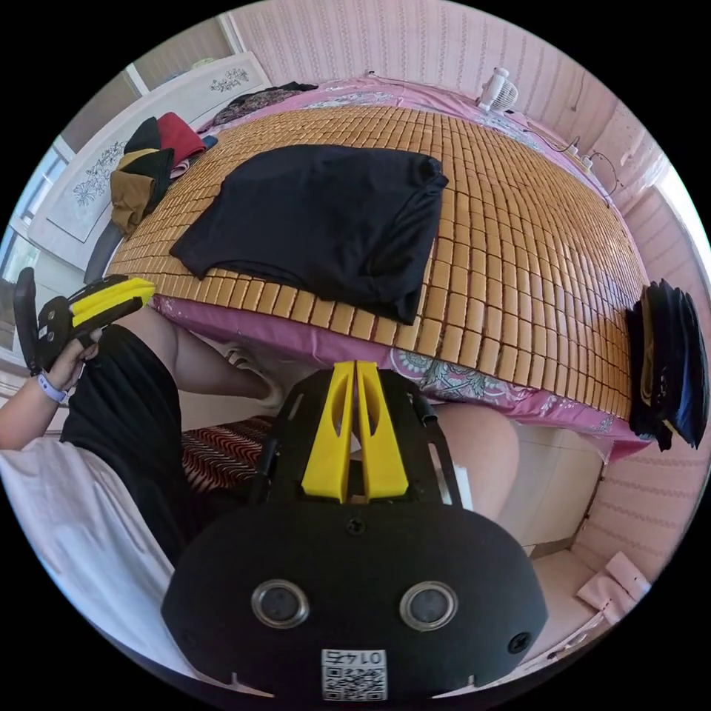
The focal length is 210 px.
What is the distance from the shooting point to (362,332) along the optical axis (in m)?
0.233

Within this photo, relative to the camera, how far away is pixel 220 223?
0.830 ft

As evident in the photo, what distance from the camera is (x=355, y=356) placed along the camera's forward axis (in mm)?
242

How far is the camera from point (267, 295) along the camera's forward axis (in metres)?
0.243

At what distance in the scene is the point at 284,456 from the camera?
6.6 centimetres

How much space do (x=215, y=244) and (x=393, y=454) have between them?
364 mm

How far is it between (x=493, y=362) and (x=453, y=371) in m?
0.051

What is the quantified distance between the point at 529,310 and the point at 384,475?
296 mm

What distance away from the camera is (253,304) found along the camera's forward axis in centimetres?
24.4

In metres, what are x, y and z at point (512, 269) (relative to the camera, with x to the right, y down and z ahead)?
(0.225, -0.128, 0.224)

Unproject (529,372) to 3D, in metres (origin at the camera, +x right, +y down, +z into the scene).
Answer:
(0.222, 0.014, 0.204)

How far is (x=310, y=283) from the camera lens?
0.768ft

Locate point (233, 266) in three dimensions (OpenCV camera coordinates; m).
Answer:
(-0.171, -0.134, 0.249)

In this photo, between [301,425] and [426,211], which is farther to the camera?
[426,211]

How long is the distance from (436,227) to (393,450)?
28.8cm

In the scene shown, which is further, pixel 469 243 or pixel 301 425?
pixel 469 243

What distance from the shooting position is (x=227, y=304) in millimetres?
249

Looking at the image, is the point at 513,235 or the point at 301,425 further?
the point at 513,235

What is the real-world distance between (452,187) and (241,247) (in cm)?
35.6

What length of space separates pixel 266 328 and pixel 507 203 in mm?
457

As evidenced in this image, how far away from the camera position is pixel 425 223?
0.225 m
